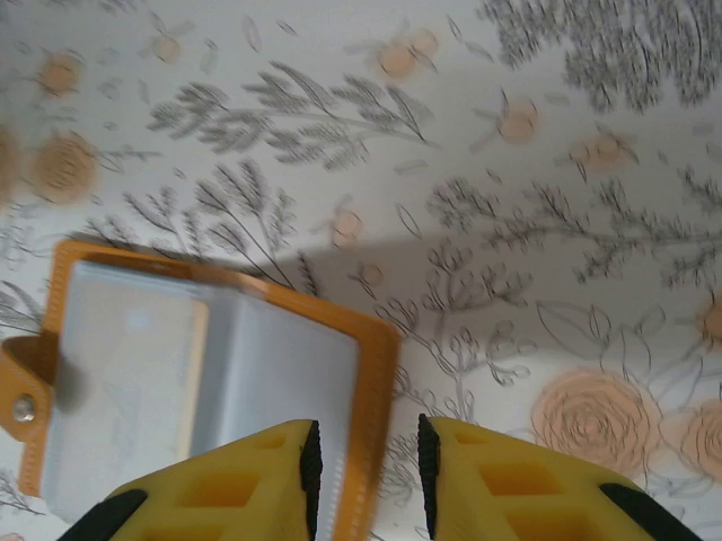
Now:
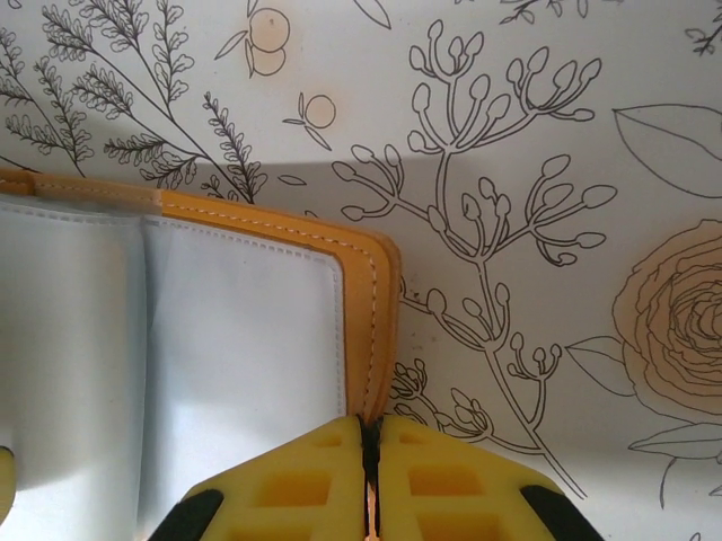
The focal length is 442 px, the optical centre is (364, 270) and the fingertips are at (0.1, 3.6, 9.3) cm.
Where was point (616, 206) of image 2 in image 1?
[536, 356]
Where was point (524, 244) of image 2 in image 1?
[483, 369]
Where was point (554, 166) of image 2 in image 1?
[504, 328]
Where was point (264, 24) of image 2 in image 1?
[345, 220]
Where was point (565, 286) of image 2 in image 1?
[505, 397]
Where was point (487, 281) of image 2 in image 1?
[461, 389]
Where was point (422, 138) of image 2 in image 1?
[431, 300]
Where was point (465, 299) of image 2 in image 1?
[447, 399]
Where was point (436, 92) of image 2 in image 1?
[442, 277]
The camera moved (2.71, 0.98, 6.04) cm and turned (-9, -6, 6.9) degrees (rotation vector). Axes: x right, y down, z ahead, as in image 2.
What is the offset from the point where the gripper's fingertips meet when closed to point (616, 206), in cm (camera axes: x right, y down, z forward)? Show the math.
Same point in image 1: (536, 356)
Lens distortion: small
Corrected for the turn = (536, 356) rotated by (9, 6, -6.9) degrees = (594, 263)
Shift in y = 263 - 206 = 57 px
Pixels from centre = 263 - 270 = -7 px
Depth = (focal length * move down - pixels from centre * move ahead) / shift = (442 * 0.98 - (-7) * 6.04) / 57 = (433.16 - (-42.28)) / 57 = 475.44 / 57 = 8.3 cm
Right of the camera = (x - centre x) * depth / focal length = (616 - 364) * 8.3 / 442 = 4.7 cm
Down from the camera = (y - centre y) * depth / focal length = (206 - 270) * 8.3 / 442 = -1.2 cm
From the fingertips = (right, down, depth) - fingertips = (4.7, -1.2, 8.3) - (0.1, 3.6, 9.3) = (4.6, -4.8, -1.0) cm
Between the fingers? no
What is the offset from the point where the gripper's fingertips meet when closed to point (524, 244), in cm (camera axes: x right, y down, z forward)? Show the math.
Same point in image 1: (483, 369)
Lens distortion: small
Corrected for the turn = (483, 369) rotated by (9, 6, -6.9) degrees = (538, 282)
Shift in y = 282 - 244 = 38 px
Pixels from centre = 282 - 270 = 12 px
Depth = (focal length * move down - pixels from centre * move ahead) / shift = (442 * 0.98 - 12 * 6.04) / 38 = (433.16 - 72.48) / 38 = 360.68 / 38 = 9.5 cm
Right of the camera = (x - centre x) * depth / focal length = (524 - 364) * 9.5 / 442 = 3.4 cm
Down from the camera = (y - centre y) * depth / focal length = (244 - 270) * 9.5 / 442 = -0.6 cm
From the fingertips = (right, down, depth) - fingertips = (3.4, -0.6, 9.5) - (0.1, 3.6, 9.3) = (3.3, -4.2, 0.2) cm
Between the fingers? no
